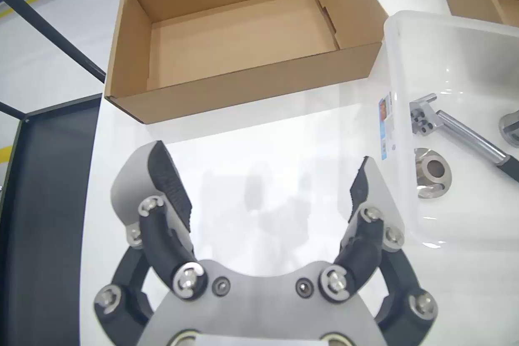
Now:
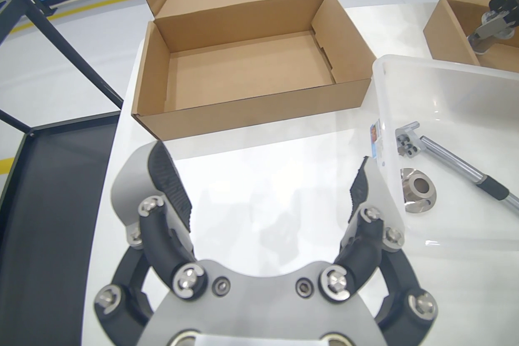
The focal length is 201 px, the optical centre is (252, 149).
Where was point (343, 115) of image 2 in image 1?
[348, 87]
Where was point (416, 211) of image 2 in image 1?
[429, 196]
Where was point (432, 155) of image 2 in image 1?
[449, 132]
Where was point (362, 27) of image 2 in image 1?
out of view
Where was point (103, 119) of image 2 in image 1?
[94, 100]
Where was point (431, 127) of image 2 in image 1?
[449, 99]
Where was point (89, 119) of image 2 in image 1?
[80, 102]
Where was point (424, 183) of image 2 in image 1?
[439, 166]
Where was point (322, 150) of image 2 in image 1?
[323, 128]
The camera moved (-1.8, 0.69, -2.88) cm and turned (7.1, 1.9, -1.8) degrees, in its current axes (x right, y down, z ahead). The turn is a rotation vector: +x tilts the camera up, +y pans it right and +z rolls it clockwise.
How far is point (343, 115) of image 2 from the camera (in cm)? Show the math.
Same point in image 1: (348, 87)
Lens distortion: small
With the camera's turn undone = (348, 87) rotated by (-7.1, -1.9, 1.8) degrees = (339, 117)
Shift in x = 339 - 343 = -4 px, too small to triangulate
Depth: about 29.5 cm
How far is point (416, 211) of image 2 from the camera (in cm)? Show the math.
Same point in image 1: (429, 196)
Lens distortion: too large to triangulate
Depth: about 22.6 cm
